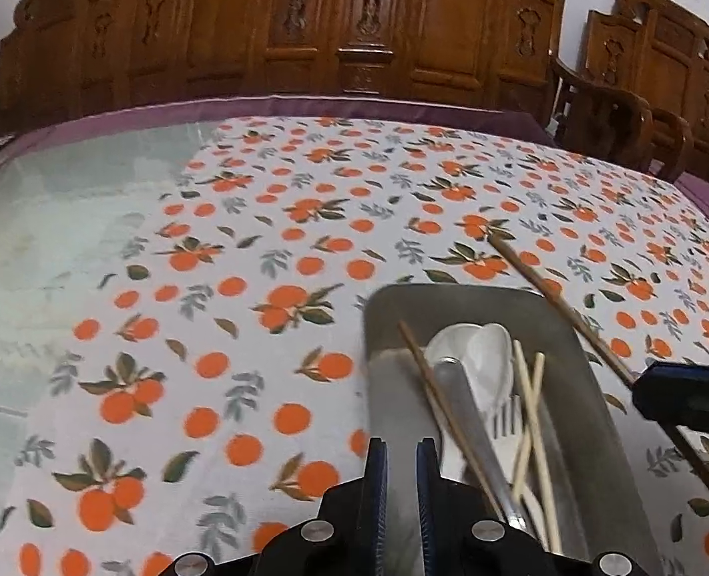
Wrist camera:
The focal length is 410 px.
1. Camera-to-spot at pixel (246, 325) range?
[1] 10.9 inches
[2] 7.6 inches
1
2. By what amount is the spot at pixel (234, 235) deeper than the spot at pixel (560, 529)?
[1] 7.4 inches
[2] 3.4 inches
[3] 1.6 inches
1
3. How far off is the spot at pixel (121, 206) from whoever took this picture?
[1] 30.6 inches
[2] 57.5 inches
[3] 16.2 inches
3
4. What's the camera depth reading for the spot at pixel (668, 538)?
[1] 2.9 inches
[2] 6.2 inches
2
